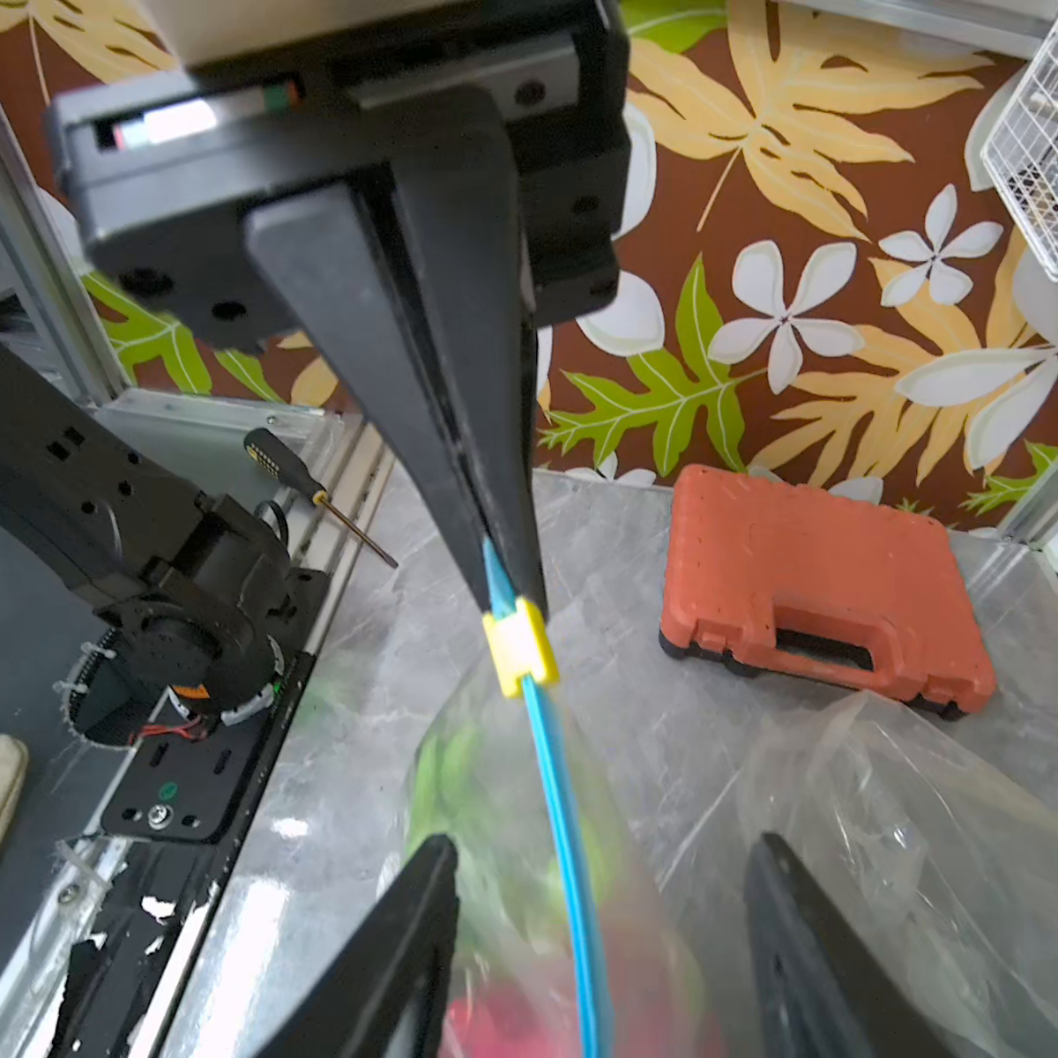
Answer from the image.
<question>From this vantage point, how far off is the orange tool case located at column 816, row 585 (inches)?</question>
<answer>19.9 inches.</answer>
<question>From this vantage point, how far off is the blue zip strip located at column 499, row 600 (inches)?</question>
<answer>4.2 inches.</answer>
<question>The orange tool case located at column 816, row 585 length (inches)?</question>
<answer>10.5 inches.</answer>
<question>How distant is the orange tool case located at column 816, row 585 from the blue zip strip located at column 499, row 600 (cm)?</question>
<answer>45.1 centimeters.</answer>
